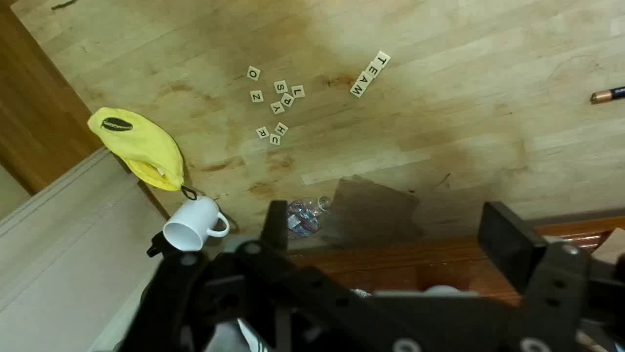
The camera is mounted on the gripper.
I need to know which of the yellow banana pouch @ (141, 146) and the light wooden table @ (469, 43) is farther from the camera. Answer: yellow banana pouch
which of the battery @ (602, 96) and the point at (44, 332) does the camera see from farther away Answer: point at (44, 332)
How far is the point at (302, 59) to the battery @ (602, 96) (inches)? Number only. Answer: 16.0
